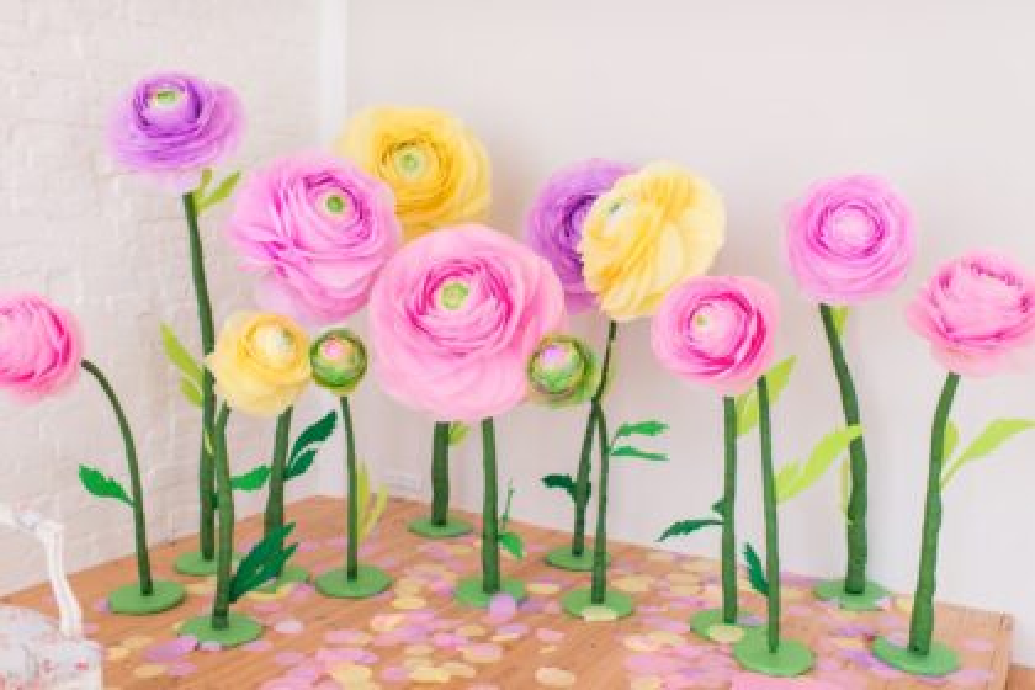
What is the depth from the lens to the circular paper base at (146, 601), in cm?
293.9
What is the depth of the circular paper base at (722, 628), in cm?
311.2
